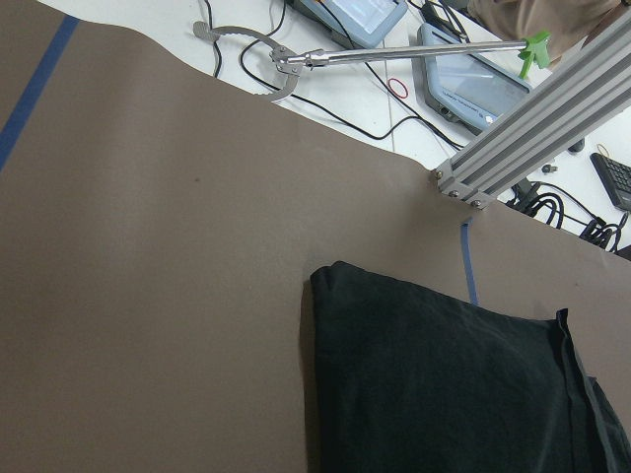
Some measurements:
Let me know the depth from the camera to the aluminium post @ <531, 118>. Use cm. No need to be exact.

41 cm.

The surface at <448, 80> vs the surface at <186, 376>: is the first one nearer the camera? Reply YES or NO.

NO.

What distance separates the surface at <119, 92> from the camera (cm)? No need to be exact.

35 cm.

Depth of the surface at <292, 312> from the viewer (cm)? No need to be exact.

33 cm.

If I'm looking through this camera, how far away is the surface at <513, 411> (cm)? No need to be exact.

39 cm.

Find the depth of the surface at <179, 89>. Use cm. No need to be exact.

38 cm.

